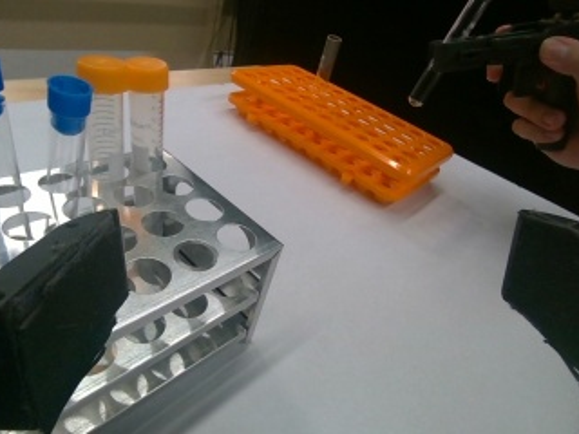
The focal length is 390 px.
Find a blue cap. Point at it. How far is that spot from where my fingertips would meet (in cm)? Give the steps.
Where the fingertips would meet: pixel (307, 224), depth ≈ 11.2 cm
Blue cap: pixel (69, 91), depth ≈ 15.4 cm
Ahead = object depth - fingertip depth = 15.4 - 11.2 = 4.2 cm
Right of the fingertips ≈ -9.0 cm
Down from the fingertips ≈ -5.2 cm
Distance = √(ahead² + right² + down²) = √(4.2² + (-9.0)² + (-5.2)²) = 11.2 cm
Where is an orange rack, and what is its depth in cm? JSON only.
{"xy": [370, 149], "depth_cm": 37.3}
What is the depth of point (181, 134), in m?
0.403
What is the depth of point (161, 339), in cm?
16.4
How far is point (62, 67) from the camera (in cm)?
147.9
